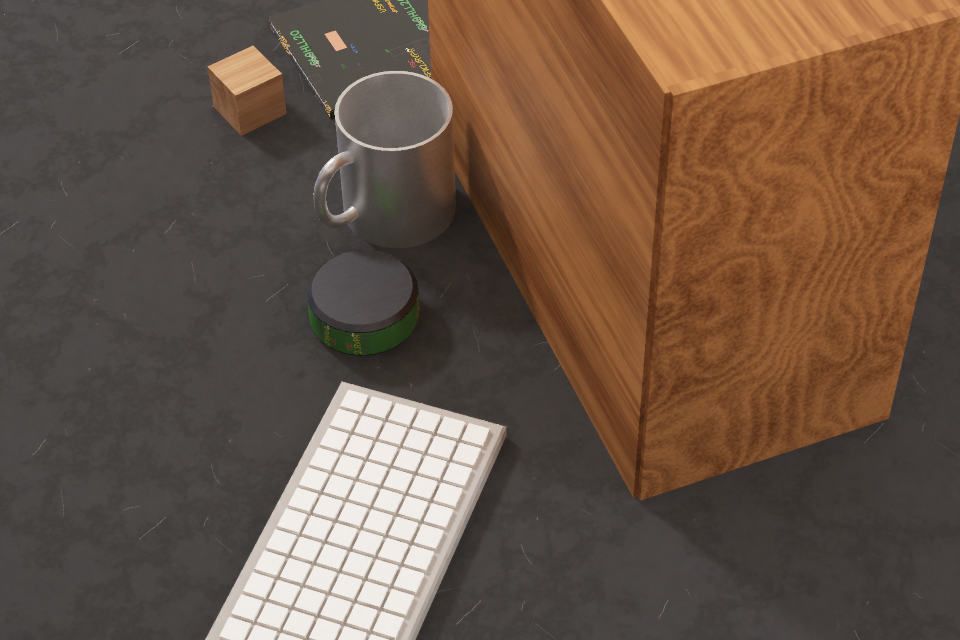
### Estimate the distance between the camera and the surface at (x=888, y=367).
approximately 1.38m

### what's the real distance the surface at (x=255, y=260) to the surface at (x=291, y=16)
approximately 0.29m

### From where this photo was taken, how far away is the block seen at (x=247, y=90)?
approximately 1.61m

### Looking at this photo, what's the depth of the mug seen at (x=392, y=179)?
approximately 1.49m

### Depth order question: does the surface at (x=585, y=278) come after the surface at (x=255, y=260) going away from the camera? True or false?
false

### Which would the camera see as farther away: the can seen at (x=363, y=302) or the surface at (x=291, y=16)?
the surface at (x=291, y=16)

### What is the distance between the can seen at (x=363, y=302) and the surface at (x=373, y=24), measured point to point?
approximately 0.36m

